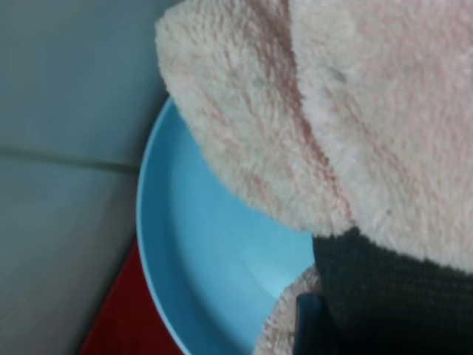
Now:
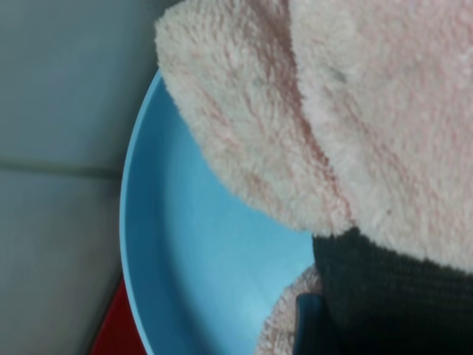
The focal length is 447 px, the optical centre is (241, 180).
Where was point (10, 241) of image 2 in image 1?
[53, 215]
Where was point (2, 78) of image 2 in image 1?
[63, 94]
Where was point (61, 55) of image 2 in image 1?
[103, 77]
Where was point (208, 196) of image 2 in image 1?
[204, 187]
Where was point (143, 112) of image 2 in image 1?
[159, 121]
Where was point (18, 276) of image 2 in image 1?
[55, 244]
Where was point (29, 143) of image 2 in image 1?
[75, 142]
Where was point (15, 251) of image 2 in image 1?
[56, 224]
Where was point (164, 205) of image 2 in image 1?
[170, 193]
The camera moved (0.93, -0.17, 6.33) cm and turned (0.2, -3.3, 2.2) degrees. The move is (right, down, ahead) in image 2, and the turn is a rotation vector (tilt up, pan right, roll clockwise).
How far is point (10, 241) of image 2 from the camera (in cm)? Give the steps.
In image 1: (53, 215)
Lens distortion: small
Without the rotation = (53, 215) rotated by (-0.2, 3.3, -2.2) degrees = (84, 222)
Disparity in x = 84 - 10 = 74 px
Pixels from centre = 84 - 241 = -157 px
Depth = (focal length * move right - pixels from centre * move ahead) / disparity = (447 * 0.93 - (-157) * 6.33) / 74 = (415.71 - (-993.81)) / 74 = 1409.52 / 74 = 19.0 cm
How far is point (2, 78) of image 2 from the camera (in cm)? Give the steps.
In image 1: (63, 94)
Lens distortion: small
Without the rotation = (63, 94) rotated by (-0.2, 3.3, -2.2) degrees = (89, 104)
Disparity in x = 89 - 2 = 87 px
Pixels from centre = 89 - 241 = -152 px
Depth = (focal length * move right - pixels from centre * move ahead) / disparity = (447 * 0.93 - (-152) * 6.33) / 87 = (415.71 - (-962.16)) / 87 = 1377.87 / 87 = 15.8 cm
